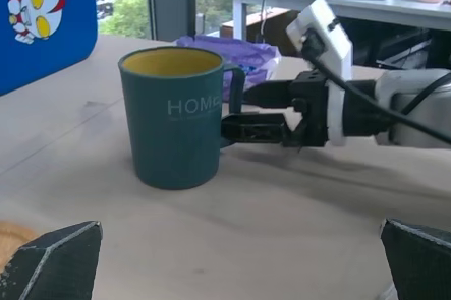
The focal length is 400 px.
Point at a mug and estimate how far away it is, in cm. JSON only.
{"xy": [172, 85], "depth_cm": 27.9}
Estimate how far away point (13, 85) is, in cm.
50.4
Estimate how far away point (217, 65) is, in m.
0.31
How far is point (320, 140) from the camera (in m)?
0.33
